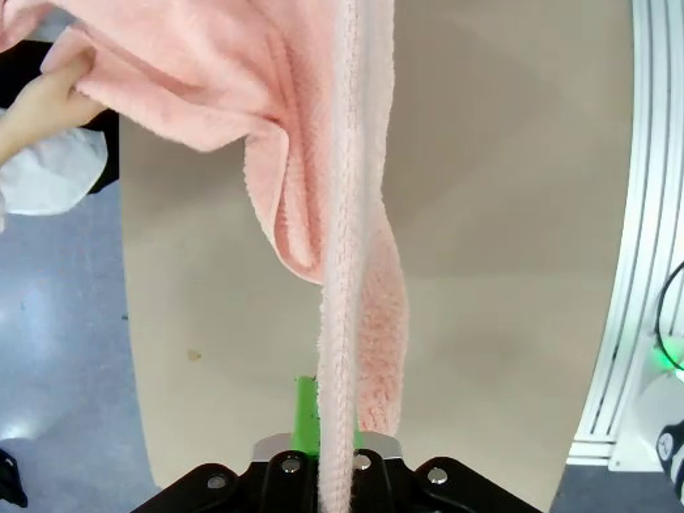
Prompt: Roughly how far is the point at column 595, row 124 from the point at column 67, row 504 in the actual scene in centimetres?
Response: It comes to 279.0 cm.

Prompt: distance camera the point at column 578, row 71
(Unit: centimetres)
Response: Around 43.1 cm.

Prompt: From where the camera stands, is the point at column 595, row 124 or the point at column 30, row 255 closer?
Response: The closer one is the point at column 595, row 124.

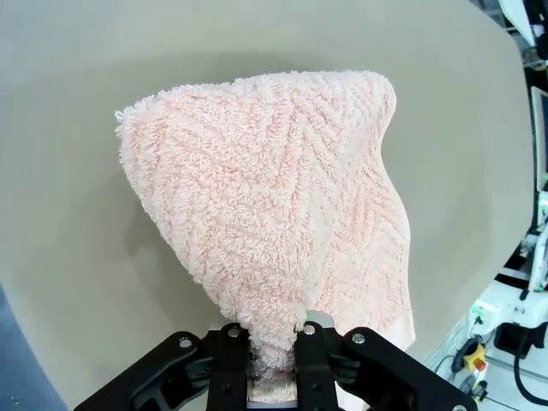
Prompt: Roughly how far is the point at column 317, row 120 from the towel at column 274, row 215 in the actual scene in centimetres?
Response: It comes to 4.9 cm.

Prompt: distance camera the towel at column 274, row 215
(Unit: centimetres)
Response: Around 11.6 cm.

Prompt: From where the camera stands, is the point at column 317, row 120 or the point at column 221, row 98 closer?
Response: The closer one is the point at column 221, row 98.

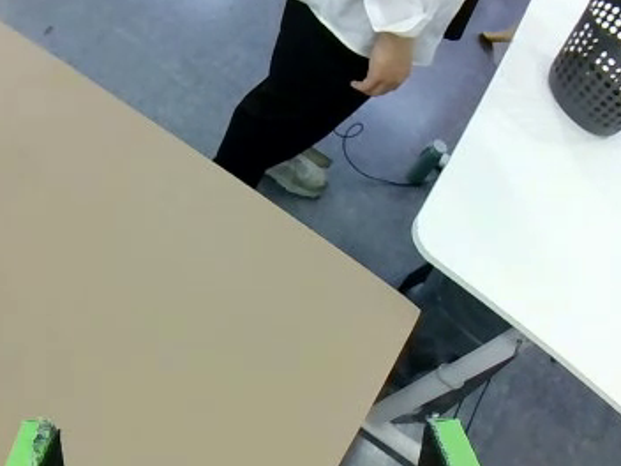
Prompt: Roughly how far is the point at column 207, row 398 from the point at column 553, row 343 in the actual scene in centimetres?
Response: It comes to 53.4 cm.

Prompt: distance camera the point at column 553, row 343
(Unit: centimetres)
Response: Around 91.9 cm.

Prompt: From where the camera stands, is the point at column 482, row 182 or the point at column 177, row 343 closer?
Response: The closer one is the point at column 177, row 343.

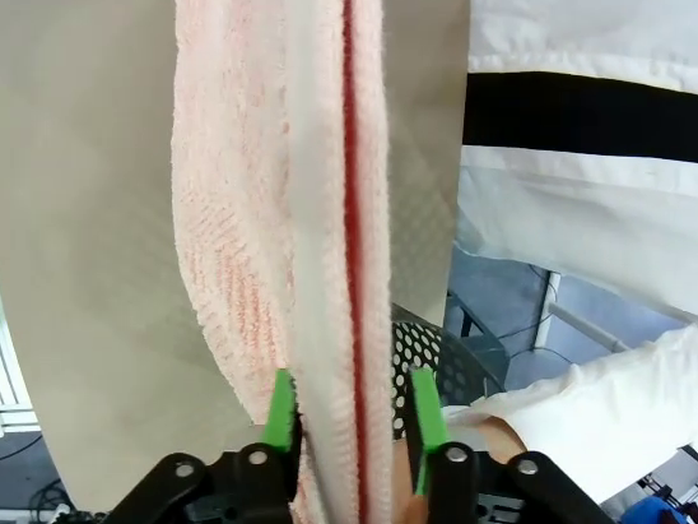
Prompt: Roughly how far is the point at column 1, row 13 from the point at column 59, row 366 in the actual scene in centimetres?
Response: It comes to 43.2 cm.

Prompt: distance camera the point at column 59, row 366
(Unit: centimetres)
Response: Around 49.2 cm.

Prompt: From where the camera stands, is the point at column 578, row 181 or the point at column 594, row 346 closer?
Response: The closer one is the point at column 578, row 181.

